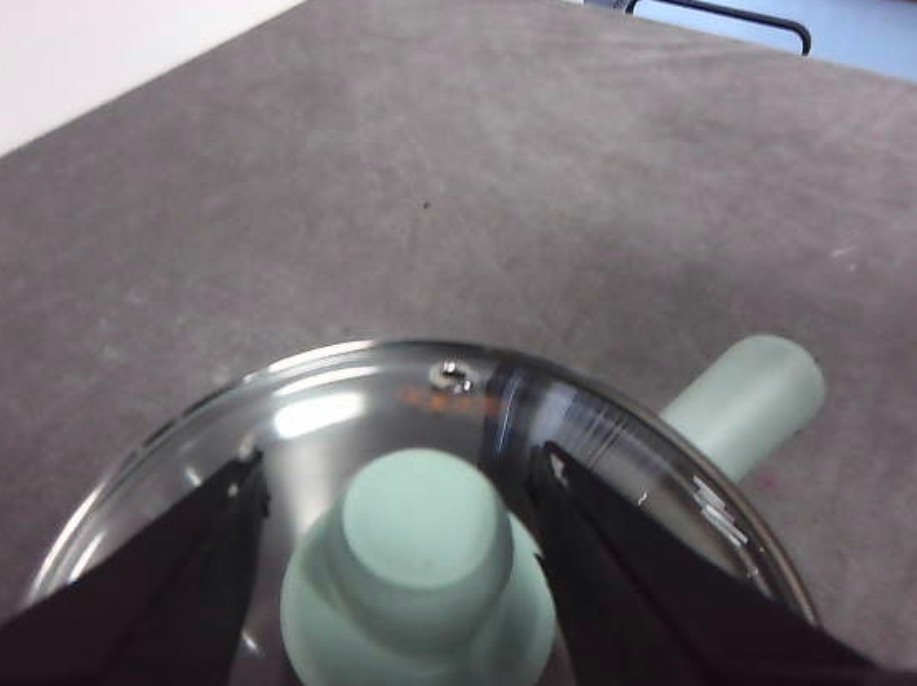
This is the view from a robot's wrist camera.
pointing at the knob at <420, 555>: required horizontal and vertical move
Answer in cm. Right by 0.2 cm, then down by 1.1 cm
